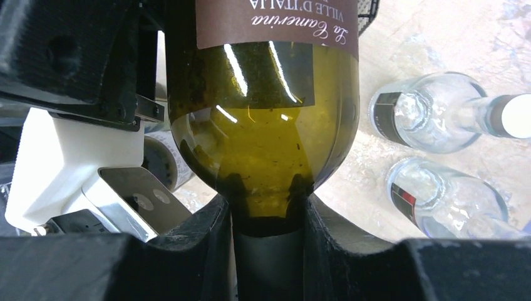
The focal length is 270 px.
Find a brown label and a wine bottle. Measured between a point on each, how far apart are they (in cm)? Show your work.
Brown label: pixel (317, 22), depth ≈ 8.8 cm
Wine bottle: pixel (262, 54), depth ≈ 8.4 cm
Gap across the image ≈ 2.1 cm
Depth gap = 8.8 - 8.4 = 0.4 cm
Total distance = sqrt(gap across the image^2 + depth gap^2) = sqrt(2.1^2 + 0.4^2) = 2.1 cm
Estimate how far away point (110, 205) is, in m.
0.105
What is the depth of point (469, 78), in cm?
27.8
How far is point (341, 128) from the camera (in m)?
0.100
